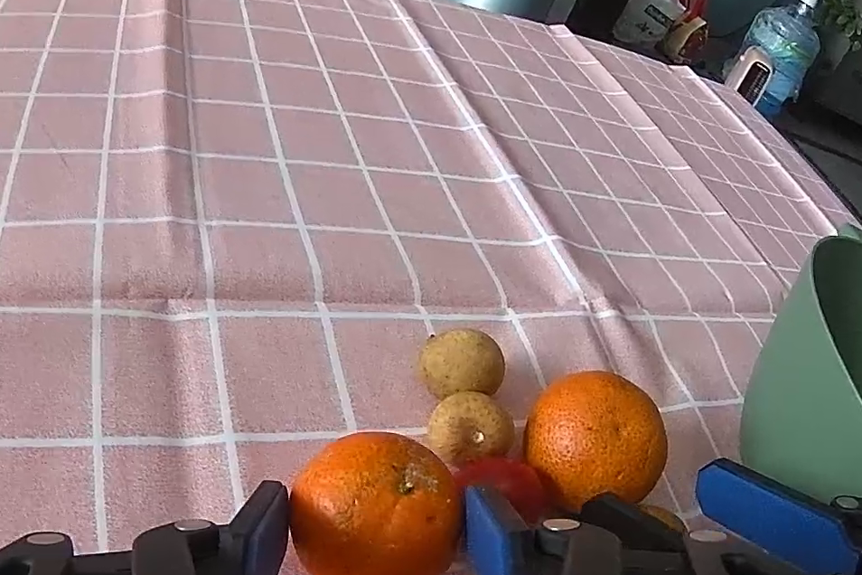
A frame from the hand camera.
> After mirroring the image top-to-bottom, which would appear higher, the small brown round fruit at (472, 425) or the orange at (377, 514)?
The orange
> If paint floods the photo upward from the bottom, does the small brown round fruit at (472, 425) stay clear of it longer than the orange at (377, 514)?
Yes
